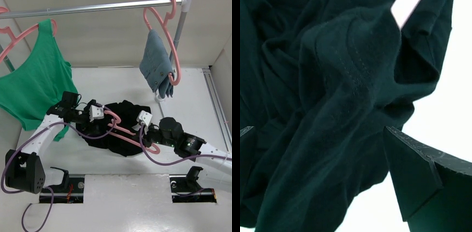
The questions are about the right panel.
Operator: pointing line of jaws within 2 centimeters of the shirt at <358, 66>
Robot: No.
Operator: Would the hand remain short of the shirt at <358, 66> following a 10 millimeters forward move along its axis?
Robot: Yes.
